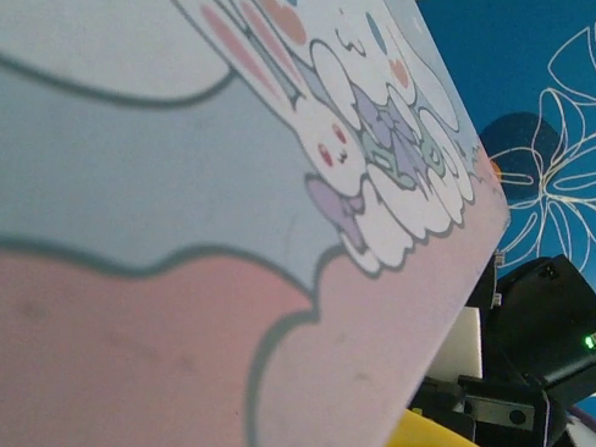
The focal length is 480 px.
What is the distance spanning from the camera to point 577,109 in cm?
60.9

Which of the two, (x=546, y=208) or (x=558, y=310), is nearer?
(x=558, y=310)

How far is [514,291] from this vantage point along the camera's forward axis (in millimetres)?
257

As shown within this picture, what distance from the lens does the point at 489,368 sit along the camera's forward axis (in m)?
0.25

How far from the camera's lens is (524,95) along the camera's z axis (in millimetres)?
612

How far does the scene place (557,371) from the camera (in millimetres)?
241

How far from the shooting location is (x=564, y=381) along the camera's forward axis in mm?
242

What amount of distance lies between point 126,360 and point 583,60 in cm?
70.6

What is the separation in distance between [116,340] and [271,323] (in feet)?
0.06

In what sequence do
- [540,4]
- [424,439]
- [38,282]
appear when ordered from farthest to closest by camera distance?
[540,4], [424,439], [38,282]

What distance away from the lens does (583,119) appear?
2.002 ft

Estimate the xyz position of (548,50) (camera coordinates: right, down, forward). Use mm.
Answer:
(313, -215, 602)

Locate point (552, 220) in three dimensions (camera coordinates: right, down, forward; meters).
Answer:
(0.337, -0.004, 0.629)

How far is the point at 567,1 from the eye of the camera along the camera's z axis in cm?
59.3

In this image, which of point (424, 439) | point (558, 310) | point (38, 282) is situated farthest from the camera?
point (558, 310)

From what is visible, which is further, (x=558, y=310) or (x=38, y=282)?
(x=558, y=310)

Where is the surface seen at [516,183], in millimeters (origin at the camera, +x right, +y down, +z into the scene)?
(286, -52, 627)

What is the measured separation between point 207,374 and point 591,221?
2.306 feet

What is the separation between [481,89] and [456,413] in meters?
0.53

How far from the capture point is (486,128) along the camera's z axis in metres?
0.62

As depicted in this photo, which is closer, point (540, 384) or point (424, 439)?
point (424, 439)

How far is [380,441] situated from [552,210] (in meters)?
0.66

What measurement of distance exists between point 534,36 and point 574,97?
3.64 inches
